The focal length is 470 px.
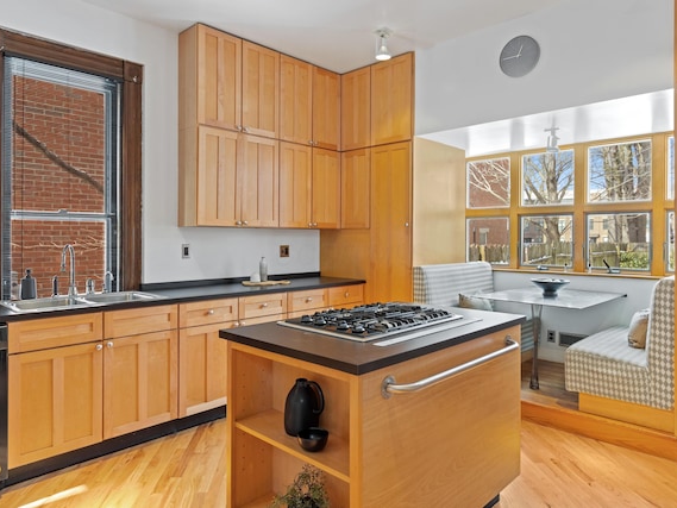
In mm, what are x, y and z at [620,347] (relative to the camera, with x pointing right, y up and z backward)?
(1887, -629, -3061)

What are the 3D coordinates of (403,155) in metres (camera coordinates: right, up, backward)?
(0.57, 0.85, -4.00)

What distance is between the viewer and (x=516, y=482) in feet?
8.01

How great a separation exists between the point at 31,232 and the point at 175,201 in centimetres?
95

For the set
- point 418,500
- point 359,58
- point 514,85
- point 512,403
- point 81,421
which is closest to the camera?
point 418,500

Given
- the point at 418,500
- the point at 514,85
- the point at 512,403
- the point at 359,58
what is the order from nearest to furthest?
the point at 418,500, the point at 512,403, the point at 514,85, the point at 359,58

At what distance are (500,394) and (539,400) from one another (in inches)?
53.9

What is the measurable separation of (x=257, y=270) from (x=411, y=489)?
9.23 feet

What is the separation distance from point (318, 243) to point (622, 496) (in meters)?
3.21

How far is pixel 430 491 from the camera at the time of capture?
1710 mm

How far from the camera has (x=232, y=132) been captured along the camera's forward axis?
11.9ft

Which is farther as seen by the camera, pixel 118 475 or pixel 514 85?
pixel 514 85

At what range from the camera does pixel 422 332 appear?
6.05 ft

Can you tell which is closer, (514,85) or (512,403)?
(512,403)

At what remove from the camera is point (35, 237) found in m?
3.05

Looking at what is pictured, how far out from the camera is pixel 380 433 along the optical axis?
1.49 metres

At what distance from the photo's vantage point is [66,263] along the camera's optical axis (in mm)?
3186

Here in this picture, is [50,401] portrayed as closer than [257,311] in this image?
Yes

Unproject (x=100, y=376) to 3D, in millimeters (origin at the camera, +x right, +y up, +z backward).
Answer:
(-1365, -704, -2710)

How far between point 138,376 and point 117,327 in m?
0.34

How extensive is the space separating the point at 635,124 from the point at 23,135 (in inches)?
167

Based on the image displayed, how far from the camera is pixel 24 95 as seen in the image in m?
2.99

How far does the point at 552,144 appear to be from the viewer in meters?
3.67
